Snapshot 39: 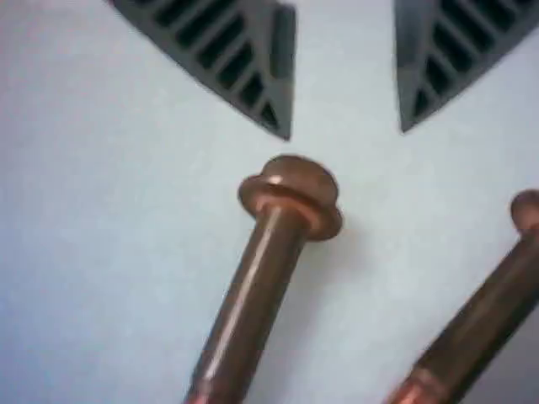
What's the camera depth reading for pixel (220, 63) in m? 0.079 m.
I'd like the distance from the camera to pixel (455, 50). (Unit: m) 0.079 m.
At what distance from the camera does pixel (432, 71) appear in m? 0.083 m.
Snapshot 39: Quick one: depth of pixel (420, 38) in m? 0.076 m.
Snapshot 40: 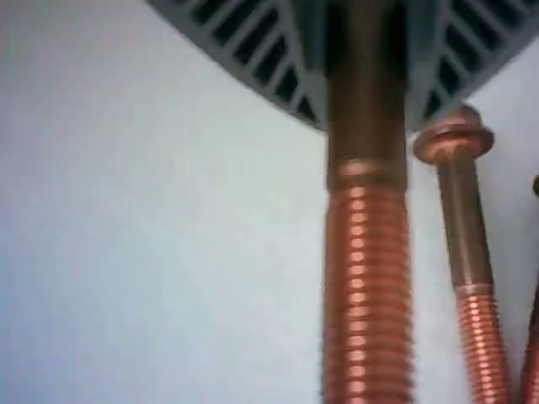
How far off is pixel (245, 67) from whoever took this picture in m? 0.077 m.
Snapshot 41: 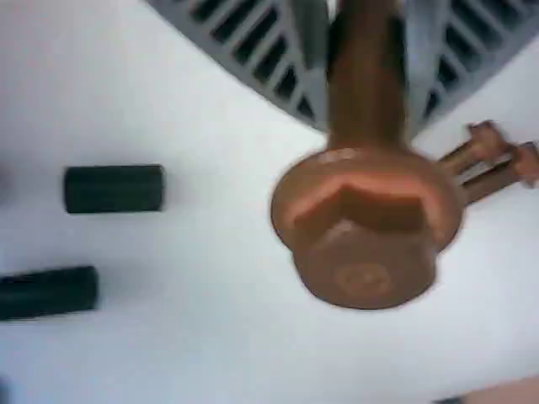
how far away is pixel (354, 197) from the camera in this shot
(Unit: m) 0.070 m.
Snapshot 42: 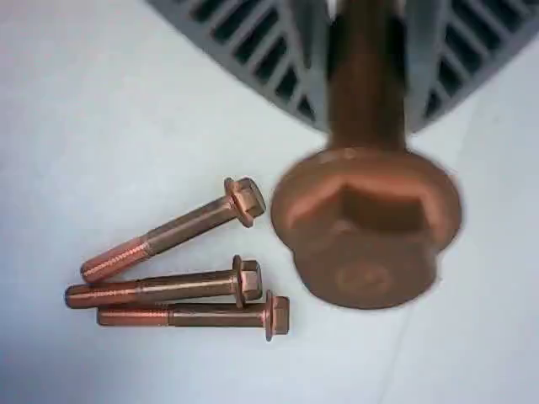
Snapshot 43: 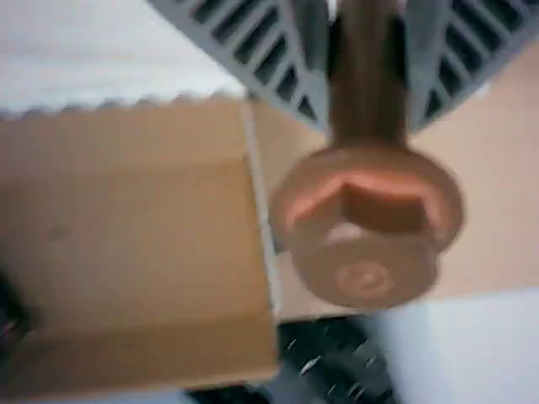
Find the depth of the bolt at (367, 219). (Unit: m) 0.054 m.
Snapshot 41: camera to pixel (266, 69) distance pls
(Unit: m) 0.089 m.
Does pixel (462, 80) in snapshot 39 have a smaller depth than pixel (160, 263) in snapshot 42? Yes.
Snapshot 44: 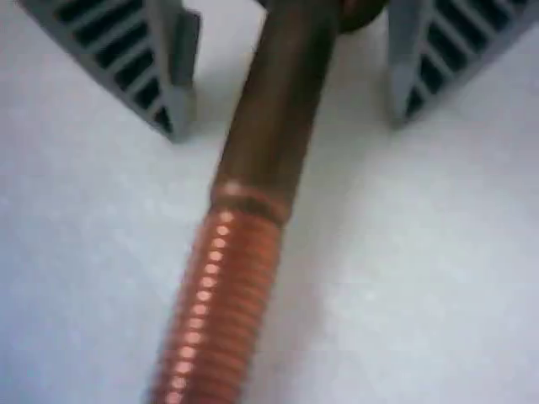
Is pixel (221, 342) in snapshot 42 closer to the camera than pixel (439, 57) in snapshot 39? No.
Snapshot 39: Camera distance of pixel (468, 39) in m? 0.076 m.
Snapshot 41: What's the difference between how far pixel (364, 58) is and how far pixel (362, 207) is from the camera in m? 0.021 m.
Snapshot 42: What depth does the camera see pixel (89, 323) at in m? 0.295 m.
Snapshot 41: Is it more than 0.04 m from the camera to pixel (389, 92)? Yes.
